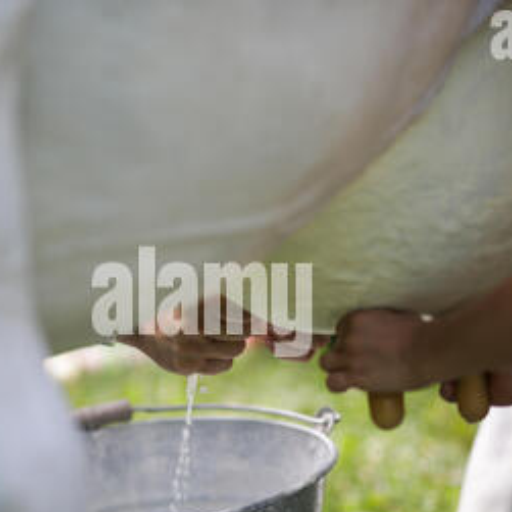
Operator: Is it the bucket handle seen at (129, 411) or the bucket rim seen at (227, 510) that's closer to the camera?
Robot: The bucket rim
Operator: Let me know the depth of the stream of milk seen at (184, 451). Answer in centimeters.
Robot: 193.3 centimeters
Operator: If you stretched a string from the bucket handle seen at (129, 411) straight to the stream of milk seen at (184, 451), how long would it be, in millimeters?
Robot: 88 millimeters
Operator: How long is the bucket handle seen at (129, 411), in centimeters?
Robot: 26.9 centimeters
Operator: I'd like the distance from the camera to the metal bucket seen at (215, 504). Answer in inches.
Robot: 76.0 inches
